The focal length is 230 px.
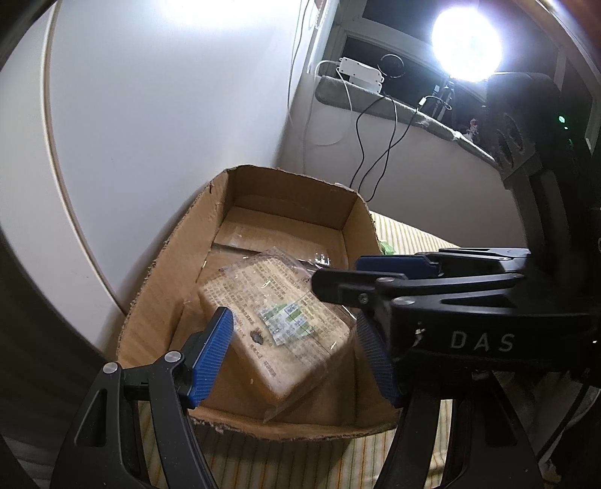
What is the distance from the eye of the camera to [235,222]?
0.866 ft

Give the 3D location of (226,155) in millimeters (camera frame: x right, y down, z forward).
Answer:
(-88, -120, 268)

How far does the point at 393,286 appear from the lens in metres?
0.08

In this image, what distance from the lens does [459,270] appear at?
0.11 meters

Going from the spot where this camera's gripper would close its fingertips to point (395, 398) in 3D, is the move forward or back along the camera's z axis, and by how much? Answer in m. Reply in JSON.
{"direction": "back", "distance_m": 0.071}

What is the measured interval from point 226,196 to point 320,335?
19.3 centimetres

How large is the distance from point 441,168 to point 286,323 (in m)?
0.67

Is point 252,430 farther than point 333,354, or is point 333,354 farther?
point 333,354

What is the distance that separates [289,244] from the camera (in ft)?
0.86

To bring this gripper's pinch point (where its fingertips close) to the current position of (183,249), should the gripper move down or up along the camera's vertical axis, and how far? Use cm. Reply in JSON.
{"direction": "up", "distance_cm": 3.5}

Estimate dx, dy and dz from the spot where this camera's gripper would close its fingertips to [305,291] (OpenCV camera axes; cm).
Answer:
(0.8, -0.3, 4.3)

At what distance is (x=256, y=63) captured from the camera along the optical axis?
0.23 meters

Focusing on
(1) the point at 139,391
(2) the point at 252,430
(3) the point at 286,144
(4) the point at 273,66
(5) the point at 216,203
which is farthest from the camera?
(3) the point at 286,144

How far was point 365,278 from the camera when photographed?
0.10 meters

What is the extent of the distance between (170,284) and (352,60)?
0.69m

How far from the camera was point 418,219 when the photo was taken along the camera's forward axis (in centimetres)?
67.8

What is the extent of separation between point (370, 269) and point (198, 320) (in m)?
0.14

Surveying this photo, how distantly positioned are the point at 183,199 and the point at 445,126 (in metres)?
0.68

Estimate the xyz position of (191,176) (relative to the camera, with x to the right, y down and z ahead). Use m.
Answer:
(-0.101, -0.071, 0.201)

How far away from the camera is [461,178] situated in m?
0.56

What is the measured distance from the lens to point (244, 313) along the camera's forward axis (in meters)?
0.15

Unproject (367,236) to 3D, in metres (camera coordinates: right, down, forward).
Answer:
(0.074, -0.014, 0.230)

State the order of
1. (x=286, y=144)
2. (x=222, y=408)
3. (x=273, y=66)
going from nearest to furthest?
(x=222, y=408) < (x=273, y=66) < (x=286, y=144)

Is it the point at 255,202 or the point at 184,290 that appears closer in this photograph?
the point at 184,290

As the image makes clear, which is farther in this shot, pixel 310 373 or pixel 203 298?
pixel 203 298

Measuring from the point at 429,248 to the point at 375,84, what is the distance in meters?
0.51

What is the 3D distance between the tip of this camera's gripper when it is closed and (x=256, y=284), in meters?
0.05
